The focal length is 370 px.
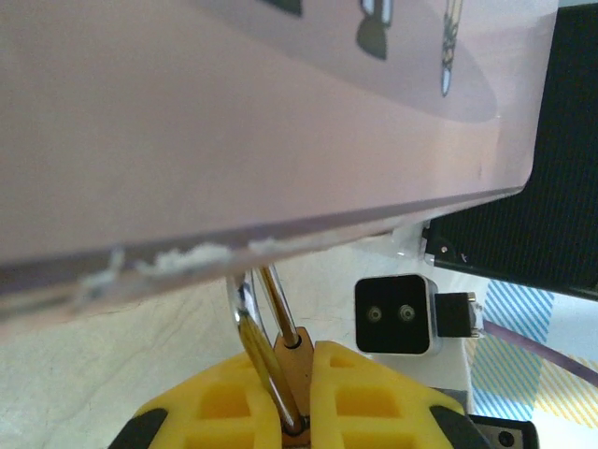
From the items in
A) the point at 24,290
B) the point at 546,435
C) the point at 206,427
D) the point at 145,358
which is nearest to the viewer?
the point at 24,290

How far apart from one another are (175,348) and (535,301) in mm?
577

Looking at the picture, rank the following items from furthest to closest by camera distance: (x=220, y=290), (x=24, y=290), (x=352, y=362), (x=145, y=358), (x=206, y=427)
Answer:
(x=220, y=290), (x=145, y=358), (x=352, y=362), (x=206, y=427), (x=24, y=290)

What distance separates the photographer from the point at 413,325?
0.189 m

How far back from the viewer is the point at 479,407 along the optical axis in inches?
21.94

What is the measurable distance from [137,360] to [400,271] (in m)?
0.326

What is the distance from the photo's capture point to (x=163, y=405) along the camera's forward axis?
0.205 feet

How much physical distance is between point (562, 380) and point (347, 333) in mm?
418

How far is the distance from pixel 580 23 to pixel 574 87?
0.064m

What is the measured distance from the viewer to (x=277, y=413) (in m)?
0.060

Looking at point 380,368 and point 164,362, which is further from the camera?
point 164,362

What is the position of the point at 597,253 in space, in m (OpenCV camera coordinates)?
(0.300, 0.028, 0.359)

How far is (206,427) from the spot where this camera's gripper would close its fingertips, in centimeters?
3.8

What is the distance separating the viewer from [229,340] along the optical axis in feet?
0.573

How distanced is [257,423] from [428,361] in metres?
0.154

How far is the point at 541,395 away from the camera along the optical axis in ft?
1.716

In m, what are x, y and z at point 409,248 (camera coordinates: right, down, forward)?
(0.134, 0.026, 0.422)

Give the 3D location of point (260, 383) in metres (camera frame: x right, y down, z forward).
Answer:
(-0.006, 0.030, 0.070)

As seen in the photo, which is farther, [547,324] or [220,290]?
[547,324]

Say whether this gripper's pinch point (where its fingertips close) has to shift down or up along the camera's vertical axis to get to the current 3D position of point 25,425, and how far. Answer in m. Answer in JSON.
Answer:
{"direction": "down", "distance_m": 0.022}

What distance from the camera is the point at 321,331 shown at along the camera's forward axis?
26.0 centimetres

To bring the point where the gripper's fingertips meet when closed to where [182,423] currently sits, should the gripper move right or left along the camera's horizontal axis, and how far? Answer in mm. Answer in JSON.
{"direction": "left", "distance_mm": 18}

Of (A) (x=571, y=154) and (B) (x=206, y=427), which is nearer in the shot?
(B) (x=206, y=427)

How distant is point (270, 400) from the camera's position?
6.4 centimetres

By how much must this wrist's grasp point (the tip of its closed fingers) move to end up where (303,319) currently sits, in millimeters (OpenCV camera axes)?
(5, 24, 141)

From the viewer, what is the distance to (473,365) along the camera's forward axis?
571 millimetres

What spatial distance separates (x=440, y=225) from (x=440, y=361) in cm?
28.5
